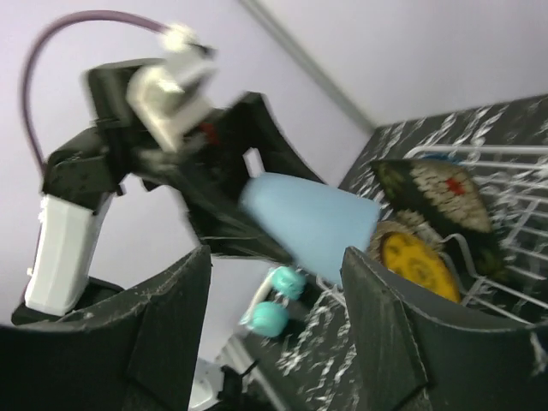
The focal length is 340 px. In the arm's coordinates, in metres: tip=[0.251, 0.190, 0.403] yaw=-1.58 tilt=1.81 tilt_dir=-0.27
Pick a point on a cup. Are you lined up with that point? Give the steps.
Cup: at (312, 221)
Spot straight below the gripper: below the picture
Gap right in the picture ≈ -0.011 m
Gap up in the picture ≈ 0.094 m
Picture right, in the arm's axes = (cos(yaw), sin(yaw)) = (cos(-1.58), sin(-1.58)) = (-0.009, -1.000)
Picture up, in the arm's axes = (-sin(yaw), cos(yaw)) = (1.000, -0.009)
Move = gap right · picture right + gap up · picture up = -0.011 · (-0.009, -1.000) + 0.094 · (1.000, -0.009) = (0.094, 0.010) m
Goal = tip + move = (0.251, 0.190) + (0.094, 0.010) = (0.345, 0.200) m
Distance to move = √(0.094² + 0.010²) = 0.095 m
Lined up (within 0.02 m)? 0.095 ≥ 0.02, so no
